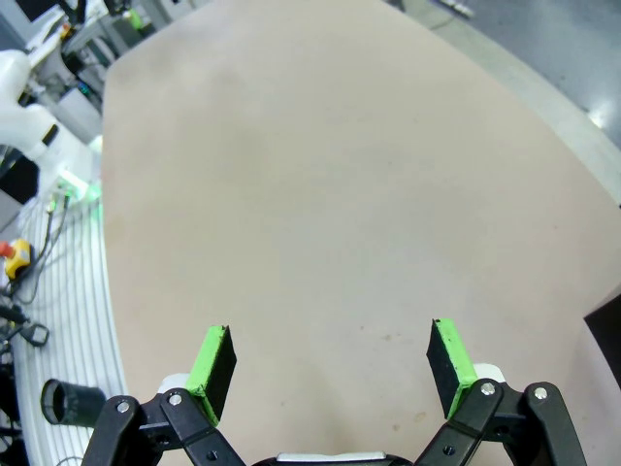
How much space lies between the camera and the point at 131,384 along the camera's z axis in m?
0.357

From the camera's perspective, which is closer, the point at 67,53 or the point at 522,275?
the point at 522,275

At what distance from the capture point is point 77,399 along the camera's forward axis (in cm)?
45.1

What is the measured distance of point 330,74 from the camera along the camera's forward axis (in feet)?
1.587

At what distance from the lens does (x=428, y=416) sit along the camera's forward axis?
0.889 ft

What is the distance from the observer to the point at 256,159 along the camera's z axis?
1.460 ft

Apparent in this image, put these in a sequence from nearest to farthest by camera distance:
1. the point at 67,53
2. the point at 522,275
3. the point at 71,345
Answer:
the point at 522,275 < the point at 71,345 < the point at 67,53

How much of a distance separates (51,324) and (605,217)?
980mm

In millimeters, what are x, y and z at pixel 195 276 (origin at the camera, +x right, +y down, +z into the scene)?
(-134, 41, 394)

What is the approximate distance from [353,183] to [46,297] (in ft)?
2.450

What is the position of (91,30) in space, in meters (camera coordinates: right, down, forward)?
(-1.275, -1.225, 1.506)

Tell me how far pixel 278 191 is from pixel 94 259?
0.497 metres

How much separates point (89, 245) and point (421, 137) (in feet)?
2.283

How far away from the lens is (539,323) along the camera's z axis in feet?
0.902

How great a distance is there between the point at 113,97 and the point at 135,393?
0.632m

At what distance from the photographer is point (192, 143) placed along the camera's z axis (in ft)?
1.630

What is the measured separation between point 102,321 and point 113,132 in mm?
365

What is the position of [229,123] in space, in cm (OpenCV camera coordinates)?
(-12.0, -17.3, 49.3)

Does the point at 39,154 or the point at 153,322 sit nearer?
the point at 153,322

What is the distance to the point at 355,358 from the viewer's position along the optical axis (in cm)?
31.0

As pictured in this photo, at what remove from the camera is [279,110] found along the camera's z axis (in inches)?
18.74

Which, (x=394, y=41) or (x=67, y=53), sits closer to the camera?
(x=394, y=41)

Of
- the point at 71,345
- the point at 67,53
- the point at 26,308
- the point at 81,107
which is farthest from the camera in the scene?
the point at 81,107
